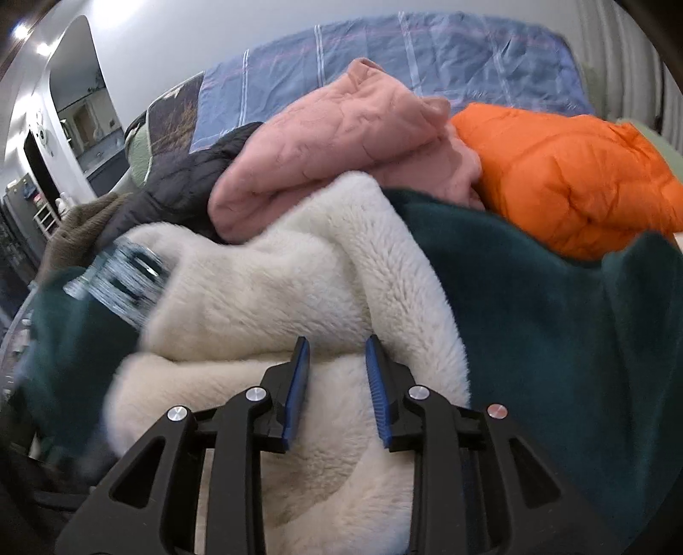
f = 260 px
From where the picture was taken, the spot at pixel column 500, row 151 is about 7.1 inches away.
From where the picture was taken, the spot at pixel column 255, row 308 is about 4.3 inches away.
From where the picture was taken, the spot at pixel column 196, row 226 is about 9.6 inches away.
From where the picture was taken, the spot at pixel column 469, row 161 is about 7.1 inches away.
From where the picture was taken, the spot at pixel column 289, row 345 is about 4.3 inches away.
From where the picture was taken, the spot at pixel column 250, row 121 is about 30.3 inches away.
